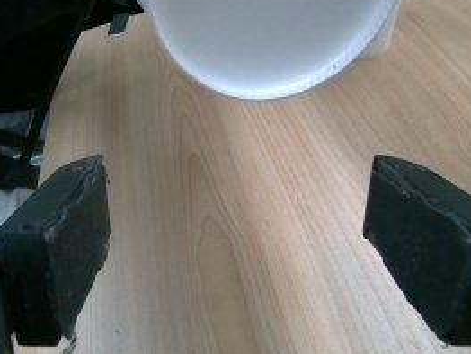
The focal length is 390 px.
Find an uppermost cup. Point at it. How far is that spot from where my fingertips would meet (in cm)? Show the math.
Where the fingertips would meet: at (236, 182), depth ≈ 11.2 cm
Uppermost cup: at (268, 11), depth ≈ 8.7 cm
Ahead = object depth − fingertip depth = 8.7 − 11.2 = -2.5 cm
Right of the fingertips ≈ 0.5 cm
Down from the fingertips ≈ -4.0 cm
Straight-line distance = √(ahead² + right² + down²) = √((-2.5)² + 0.5² + (-4.0)²) = 4.7 cm
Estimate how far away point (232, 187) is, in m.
0.265
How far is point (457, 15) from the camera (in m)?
0.337
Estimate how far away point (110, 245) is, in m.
0.256
